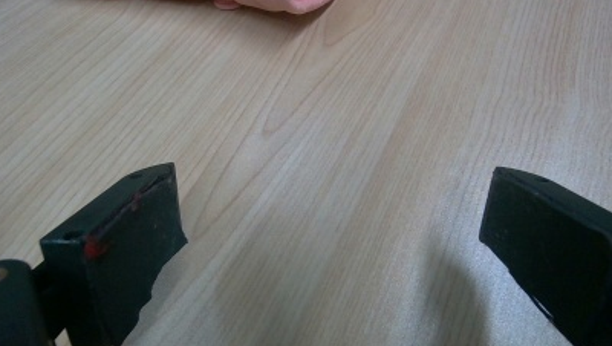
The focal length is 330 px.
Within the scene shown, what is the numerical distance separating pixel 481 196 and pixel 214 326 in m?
0.099

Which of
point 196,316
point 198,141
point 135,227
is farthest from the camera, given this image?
point 198,141

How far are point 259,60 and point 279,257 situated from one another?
0.328 feet

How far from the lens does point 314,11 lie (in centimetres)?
17.9

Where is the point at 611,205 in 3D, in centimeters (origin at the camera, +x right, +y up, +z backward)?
(10.1, -1.1, -11.2)

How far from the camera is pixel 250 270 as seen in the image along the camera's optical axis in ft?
0.365

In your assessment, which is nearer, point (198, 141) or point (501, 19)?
point (198, 141)

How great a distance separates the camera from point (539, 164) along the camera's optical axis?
122 millimetres

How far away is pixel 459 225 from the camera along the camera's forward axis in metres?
0.113

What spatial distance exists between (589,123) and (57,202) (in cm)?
21.2

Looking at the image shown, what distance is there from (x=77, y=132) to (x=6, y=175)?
3.3 centimetres

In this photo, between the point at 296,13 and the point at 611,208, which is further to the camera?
the point at 296,13

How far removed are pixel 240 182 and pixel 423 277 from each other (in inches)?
2.86

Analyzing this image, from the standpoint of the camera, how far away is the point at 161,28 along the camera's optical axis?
185mm

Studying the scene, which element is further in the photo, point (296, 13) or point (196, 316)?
point (296, 13)

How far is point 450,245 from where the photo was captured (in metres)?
0.110

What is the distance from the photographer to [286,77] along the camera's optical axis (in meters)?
0.156

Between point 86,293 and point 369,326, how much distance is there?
75 mm

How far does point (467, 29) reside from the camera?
16.1cm

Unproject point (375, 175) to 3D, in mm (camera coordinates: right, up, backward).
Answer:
(26, -1, -125)

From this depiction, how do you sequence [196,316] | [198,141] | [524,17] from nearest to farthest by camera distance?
1. [196,316]
2. [198,141]
3. [524,17]

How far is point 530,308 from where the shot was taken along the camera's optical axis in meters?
0.099

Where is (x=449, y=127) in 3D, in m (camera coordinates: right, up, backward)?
(0.057, 0.018, -0.133)
